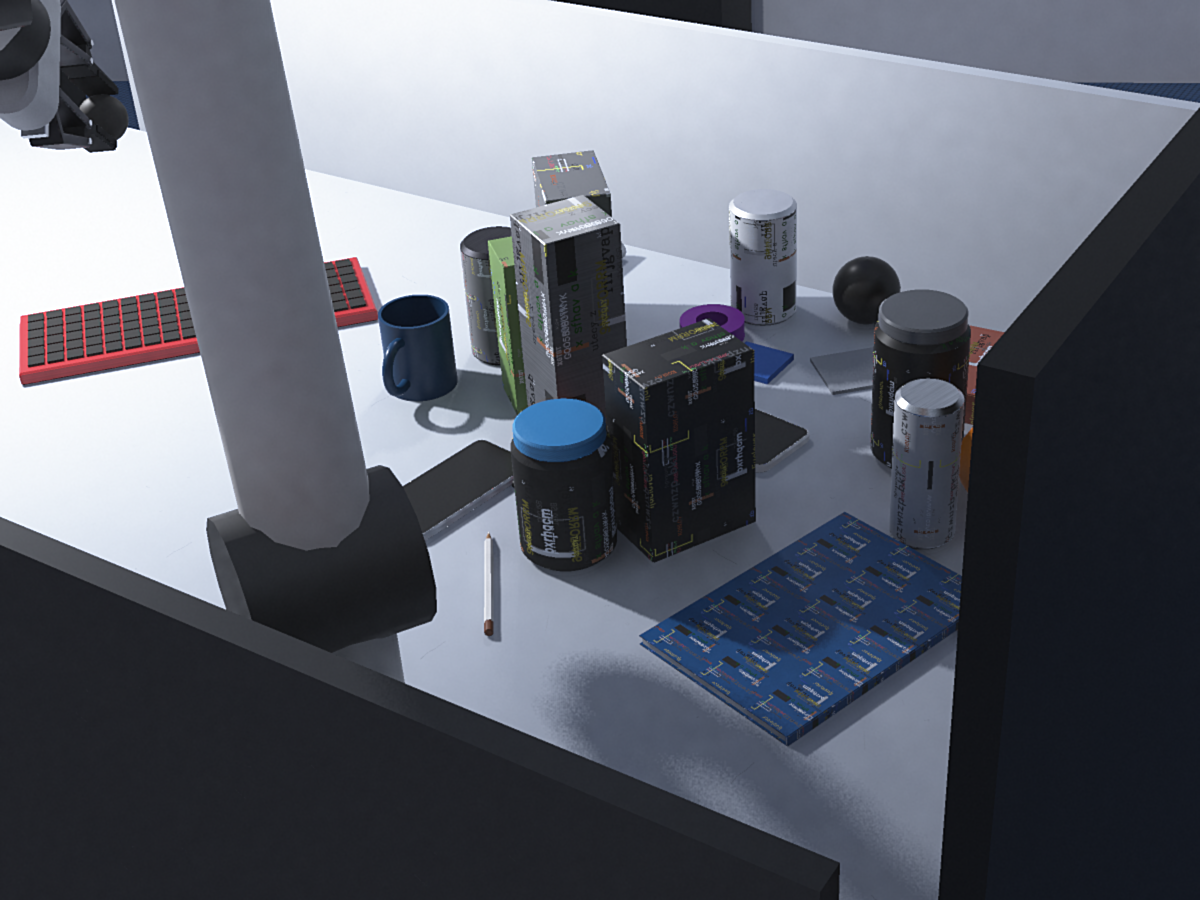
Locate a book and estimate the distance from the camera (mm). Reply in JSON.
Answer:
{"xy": [812, 626], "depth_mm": 1290}

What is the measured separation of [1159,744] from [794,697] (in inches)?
12.42

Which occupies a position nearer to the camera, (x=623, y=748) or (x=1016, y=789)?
(x=1016, y=789)

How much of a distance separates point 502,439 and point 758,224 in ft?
1.08

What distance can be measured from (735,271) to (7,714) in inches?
33.18

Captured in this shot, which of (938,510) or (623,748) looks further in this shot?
(938,510)

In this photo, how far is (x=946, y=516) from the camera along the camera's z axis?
135.9cm

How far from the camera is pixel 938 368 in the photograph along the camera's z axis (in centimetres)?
140.3

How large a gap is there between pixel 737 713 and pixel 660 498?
0.20 metres

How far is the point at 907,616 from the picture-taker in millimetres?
1293

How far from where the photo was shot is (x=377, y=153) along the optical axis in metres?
2.33

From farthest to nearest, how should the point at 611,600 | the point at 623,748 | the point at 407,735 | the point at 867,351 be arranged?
1. the point at 867,351
2. the point at 611,600
3. the point at 623,748
4. the point at 407,735

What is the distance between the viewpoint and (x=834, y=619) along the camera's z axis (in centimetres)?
129.5

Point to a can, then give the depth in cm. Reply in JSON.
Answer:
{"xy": [763, 256], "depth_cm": 165.3}

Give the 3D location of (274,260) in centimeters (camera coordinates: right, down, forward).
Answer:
(-18.4, -10.7, 96.1)

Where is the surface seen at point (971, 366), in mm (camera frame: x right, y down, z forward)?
(338, -76, 1552)

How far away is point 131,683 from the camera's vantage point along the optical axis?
3.299 ft

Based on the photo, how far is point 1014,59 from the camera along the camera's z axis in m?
4.11

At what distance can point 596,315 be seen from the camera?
1.45 m
